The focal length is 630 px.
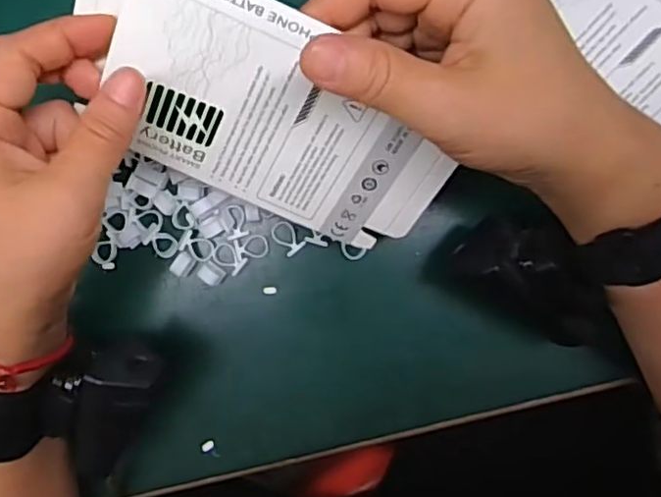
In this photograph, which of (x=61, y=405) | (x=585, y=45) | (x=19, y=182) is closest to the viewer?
(x=19, y=182)

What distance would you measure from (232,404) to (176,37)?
0.627 feet

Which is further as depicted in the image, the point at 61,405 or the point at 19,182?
the point at 61,405

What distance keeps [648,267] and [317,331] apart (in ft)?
0.498

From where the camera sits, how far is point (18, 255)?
21.3 centimetres

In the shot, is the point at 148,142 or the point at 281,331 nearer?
the point at 148,142

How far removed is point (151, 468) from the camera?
0.331 metres

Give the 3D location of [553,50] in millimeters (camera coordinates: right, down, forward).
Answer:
(75, -67, 231)

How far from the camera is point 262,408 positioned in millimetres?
337

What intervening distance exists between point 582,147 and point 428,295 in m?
0.128

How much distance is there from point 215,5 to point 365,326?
17.8 centimetres

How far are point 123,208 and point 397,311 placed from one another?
0.508ft

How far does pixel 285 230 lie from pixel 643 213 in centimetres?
16.0

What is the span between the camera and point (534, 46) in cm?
22.7

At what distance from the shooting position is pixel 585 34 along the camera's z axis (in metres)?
0.326

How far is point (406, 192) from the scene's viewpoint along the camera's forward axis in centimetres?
29.1

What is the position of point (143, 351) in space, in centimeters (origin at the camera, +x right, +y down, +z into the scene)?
(-8.4, 4.6, 27.3)

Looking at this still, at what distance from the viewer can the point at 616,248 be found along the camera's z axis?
0.268 m

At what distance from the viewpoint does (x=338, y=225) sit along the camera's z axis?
11.85 inches

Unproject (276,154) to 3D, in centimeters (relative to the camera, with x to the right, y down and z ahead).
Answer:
(-2.5, -4.1, 27.8)

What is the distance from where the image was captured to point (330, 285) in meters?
0.336

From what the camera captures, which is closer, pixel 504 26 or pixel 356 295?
pixel 504 26

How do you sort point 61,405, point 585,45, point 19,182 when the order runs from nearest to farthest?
point 19,182 → point 61,405 → point 585,45
